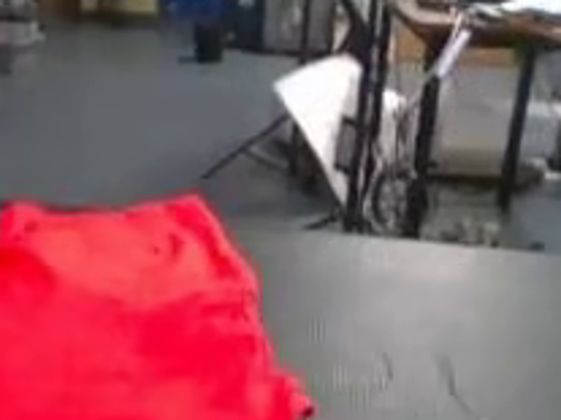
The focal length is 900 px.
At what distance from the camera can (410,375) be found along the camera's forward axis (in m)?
0.44

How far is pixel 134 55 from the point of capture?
19.747 feet

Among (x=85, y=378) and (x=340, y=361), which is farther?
(x=340, y=361)

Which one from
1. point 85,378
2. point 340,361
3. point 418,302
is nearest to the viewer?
point 85,378

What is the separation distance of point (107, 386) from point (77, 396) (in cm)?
1.5

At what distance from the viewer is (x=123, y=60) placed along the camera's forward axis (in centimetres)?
578.9

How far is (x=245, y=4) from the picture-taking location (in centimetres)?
666.1

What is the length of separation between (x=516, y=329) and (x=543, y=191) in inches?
127.82

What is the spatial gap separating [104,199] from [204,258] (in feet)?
9.26

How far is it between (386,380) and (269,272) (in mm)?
128

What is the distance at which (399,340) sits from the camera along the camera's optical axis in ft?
1.55

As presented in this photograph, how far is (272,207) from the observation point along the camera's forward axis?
3.26 meters

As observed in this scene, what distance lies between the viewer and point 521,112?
339.5 centimetres

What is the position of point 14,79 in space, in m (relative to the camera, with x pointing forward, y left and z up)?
(5.059, 1.543, 0.761)

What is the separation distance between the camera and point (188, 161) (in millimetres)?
3790

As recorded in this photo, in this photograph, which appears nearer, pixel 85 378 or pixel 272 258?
pixel 85 378

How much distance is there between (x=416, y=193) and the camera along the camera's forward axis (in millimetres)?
2296

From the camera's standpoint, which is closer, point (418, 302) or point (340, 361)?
point (340, 361)

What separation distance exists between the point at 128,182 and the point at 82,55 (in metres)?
2.74

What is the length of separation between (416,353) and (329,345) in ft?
0.14

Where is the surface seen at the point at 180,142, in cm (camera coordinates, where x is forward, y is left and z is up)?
(406.8, 46.4, 30.7)

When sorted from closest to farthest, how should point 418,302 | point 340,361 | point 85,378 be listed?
point 85,378
point 340,361
point 418,302

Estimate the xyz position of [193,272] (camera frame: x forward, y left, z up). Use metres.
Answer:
(0.483, 0.048, -0.034)
